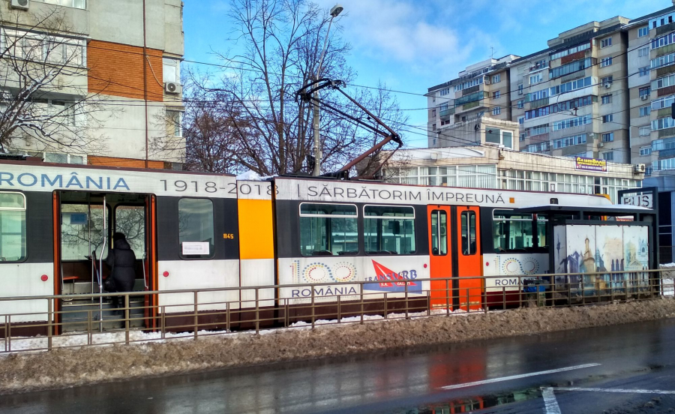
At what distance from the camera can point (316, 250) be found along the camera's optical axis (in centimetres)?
1278

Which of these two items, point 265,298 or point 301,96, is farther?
point 301,96

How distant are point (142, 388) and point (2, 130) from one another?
40.3ft

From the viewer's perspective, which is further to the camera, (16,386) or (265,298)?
(265,298)

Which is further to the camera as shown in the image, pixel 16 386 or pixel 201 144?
pixel 201 144

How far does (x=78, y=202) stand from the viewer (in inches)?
479

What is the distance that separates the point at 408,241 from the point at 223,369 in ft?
20.6

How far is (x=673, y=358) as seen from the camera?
9.95 m

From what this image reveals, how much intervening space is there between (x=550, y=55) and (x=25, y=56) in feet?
204

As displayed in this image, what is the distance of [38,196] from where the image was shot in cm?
1009

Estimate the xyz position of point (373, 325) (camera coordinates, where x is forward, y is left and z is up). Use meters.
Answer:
(11.35, -0.70, -2.28)

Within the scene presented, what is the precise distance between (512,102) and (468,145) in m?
27.7

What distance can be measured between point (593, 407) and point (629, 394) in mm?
942

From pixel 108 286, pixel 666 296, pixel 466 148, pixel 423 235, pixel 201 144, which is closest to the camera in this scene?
pixel 108 286

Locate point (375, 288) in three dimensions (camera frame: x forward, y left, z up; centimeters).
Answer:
(1358, -88, -188)

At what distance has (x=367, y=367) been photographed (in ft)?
30.9

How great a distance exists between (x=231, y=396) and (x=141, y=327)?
12.9 feet

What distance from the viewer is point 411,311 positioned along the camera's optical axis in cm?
1458

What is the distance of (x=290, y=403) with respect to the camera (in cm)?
721

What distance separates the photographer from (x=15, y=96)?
18141 mm

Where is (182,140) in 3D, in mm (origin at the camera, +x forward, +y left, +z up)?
(25938, 6840, 2932)

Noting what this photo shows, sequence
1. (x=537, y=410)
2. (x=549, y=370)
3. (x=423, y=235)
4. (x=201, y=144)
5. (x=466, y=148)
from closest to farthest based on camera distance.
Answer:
(x=537, y=410)
(x=549, y=370)
(x=423, y=235)
(x=201, y=144)
(x=466, y=148)

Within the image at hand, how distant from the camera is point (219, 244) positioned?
11.7 m
